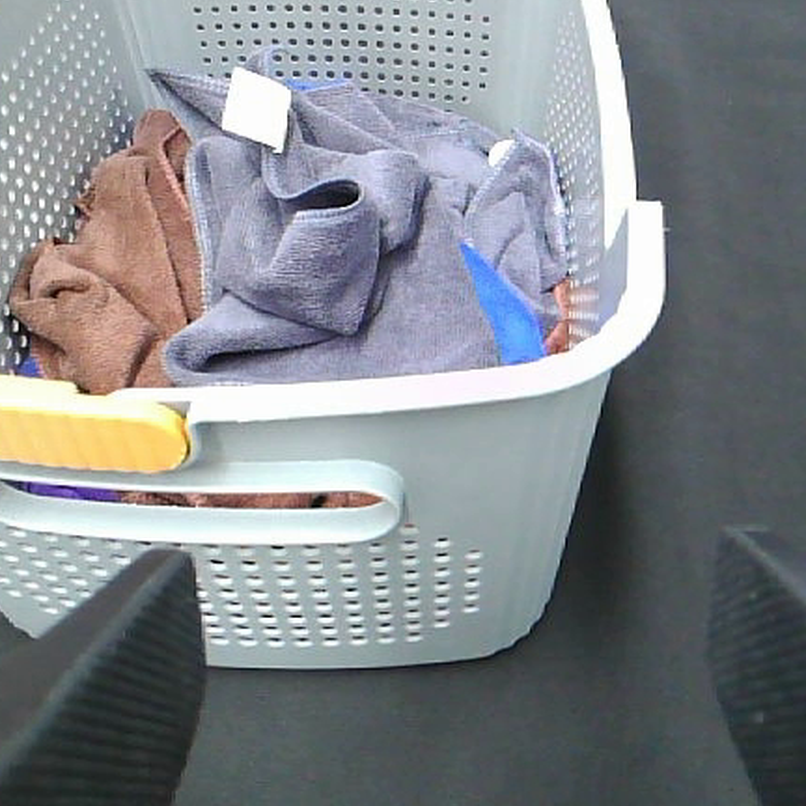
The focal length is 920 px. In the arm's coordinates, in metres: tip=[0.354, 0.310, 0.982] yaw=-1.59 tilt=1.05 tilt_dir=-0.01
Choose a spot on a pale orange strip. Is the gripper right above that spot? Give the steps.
Pale orange strip: at (21, 431)
Going straight down, the gripper lands: below the picture
Offset right in the picture ≈ -0.100 m
Offset up in the picture ≈ 0.075 m
Picture right, in the arm's axes = (cos(yaw), sin(yaw)) = (cos(-1.59), sin(-1.59)) = (-0.019, -1.000)
Picture up, in the arm's axes = (-sin(yaw), cos(yaw)) = (1.000, -0.019)
Move = offset right × picture right + offset up × picture up = -0.100 × (-0.019, -1.000) + 0.075 × (1.000, -0.019) = (0.077, 0.099) m
Goal = tip + move = (0.354, 0.310) + (0.077, 0.099) = (0.431, 0.409) m
Distance to move = √(0.077² + 0.099²) = 0.125 m
Lined up (within 0.02 m)? 0.125 ≥ 0.02, so no
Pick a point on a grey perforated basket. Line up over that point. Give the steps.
Grey perforated basket: at (318, 590)
Going straight down, the gripper lands: below the picture
Offset right in the picture ≈ -0.041 m
Offset up in the picture ≈ 0.083 m
Picture right, in the arm's axes = (cos(yaw), sin(yaw)) = (cos(-1.59), sin(-1.59)) = (-0.019, -1.000)
Picture up, in the arm's axes = (-sin(yaw), cos(yaw)) = (1.000, -0.019)
Move = offset right × picture right + offset up × picture up = -0.041 × (-0.019, -1.000) + 0.083 × (1.000, -0.019) = (0.084, 0.039) m
Goal = tip + move = (0.354, 0.310) + (0.084, 0.039) = (0.438, 0.349) m
Distance to move = √(0.084² + 0.039²) = 0.093 m
Lined up before the move (within 0.02 m)? 0.093 ≥ 0.02, so no
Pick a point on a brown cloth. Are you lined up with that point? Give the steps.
Brown cloth: at (105, 262)
Going straight down, the gripper lands: below the picture
Offset right in the picture ≈ -0.155 m
Offset up in the picture ≈ 0.254 m
Picture right, in the arm's axes = (cos(yaw), sin(yaw)) = (cos(-1.59), sin(-1.59)) = (-0.019, -1.000)
Picture up, in the arm's axes = (-sin(yaw), cos(yaw)) = (1.000, -0.019)
Move = offset right × picture right + offset up × picture up = -0.155 × (-0.019, -1.000) + 0.254 × (1.000, -0.019) = (0.257, 0.150) m
Goal = tip + move = (0.354, 0.310) + (0.257, 0.150) = (0.611, 0.460) m
Distance to move = √(0.257² + 0.150²) = 0.298 m
Lined up (within 0.02 m)? 0.298 ≥ 0.02, so no
